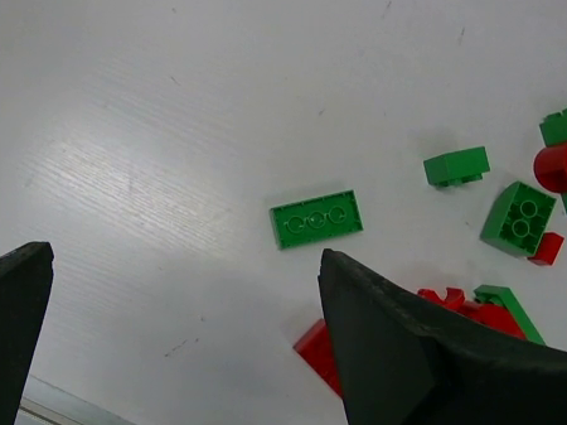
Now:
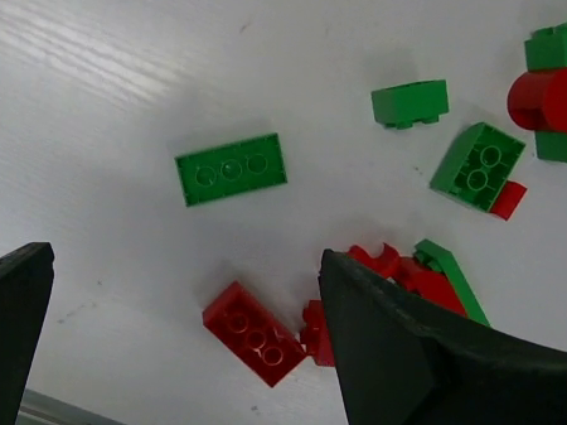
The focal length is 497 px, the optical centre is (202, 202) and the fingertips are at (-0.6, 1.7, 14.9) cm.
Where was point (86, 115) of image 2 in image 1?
[195, 176]
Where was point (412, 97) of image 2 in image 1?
[459, 159]
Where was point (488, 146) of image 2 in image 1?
[525, 201]
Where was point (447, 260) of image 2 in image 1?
[508, 296]
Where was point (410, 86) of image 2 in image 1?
[455, 153]
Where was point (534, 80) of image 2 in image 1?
[553, 150]
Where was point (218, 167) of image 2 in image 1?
[306, 217]
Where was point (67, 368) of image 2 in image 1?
[168, 403]
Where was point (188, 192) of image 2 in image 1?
[281, 237]
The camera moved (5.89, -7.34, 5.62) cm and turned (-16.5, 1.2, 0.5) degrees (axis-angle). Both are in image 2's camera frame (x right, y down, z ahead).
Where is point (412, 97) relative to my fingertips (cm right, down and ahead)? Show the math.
Match in image 1: (459, 159)
Lens distortion: small
Corrected for the turn = (459, 159) rotated by (16.5, -1.2, -0.5) degrees = (462, 6)
Shift in y = 6 − 97 = -91 px
Pixels from centre = 6 − 202 = -196 px
Depth = (focal length × move down − pixels from centre × move ahead) / shift = (497 × (-7.34) − (-196) × 5.62) / (-91) = (-3647.98 − (-1101.52)) / (-91) = -2546.46 / (-91) = 28.0 cm
Right of the camera = (x − centre x) × depth / focal length = (412 − 202) × 28.0 / 497 = 11.8 cm
Down from the camera = (y − centre y) × depth / focal length = (97 − 202) × 28.0 / 497 = -5.9 cm
From the fingertips = (right, down, depth) − fingertips = (11.8, -5.9, 28.0) − (-0.6, 1.7, 14.9) = (12.4, -7.6, 13.1) cm
Would closing now pinch that exact spot? no
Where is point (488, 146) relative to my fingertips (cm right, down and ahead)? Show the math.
Match in image 1: (525, 201)
Lens distortion: small
Corrected for the turn = (525, 201) rotated by (16.5, -1.2, -0.5) degrees = (523, 52)
Shift in y = 52 − 146 = -94 px
Pixels from centre = 52 − 202 = -150 px
Depth = (focal length × move down − pixels from centre × move ahead) / shift = (497 × (-7.34) − (-150) × 5.62) / (-94) = (-3647.98 − (-843)) / (-94) = -2804.98 / (-94) = 29.8 cm
Right of the camera ≈ 17.3 cm
Down from the camera ≈ -3.4 cm
From the fingertips = (right, down, depth) − fingertips = (17.3, -3.4, 29.8) − (-0.6, 1.7, 14.9) = (17.9, -5.1, 14.9) cm
Would closing now pinch that exact spot? no
